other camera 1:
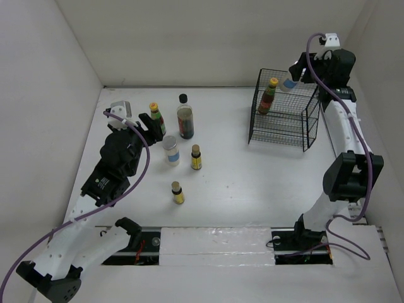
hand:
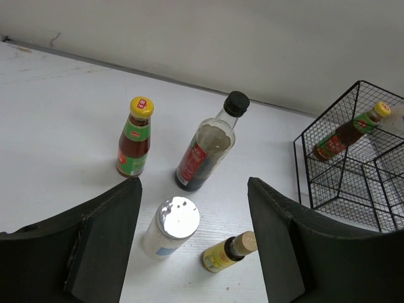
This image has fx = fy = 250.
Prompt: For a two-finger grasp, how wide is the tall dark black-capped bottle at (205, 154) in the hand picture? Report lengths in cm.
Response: 6.0 cm

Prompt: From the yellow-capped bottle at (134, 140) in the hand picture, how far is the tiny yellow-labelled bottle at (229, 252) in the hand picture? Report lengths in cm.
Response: 21.9 cm

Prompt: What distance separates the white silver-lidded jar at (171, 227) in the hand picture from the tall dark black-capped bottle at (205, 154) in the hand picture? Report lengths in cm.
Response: 13.4 cm

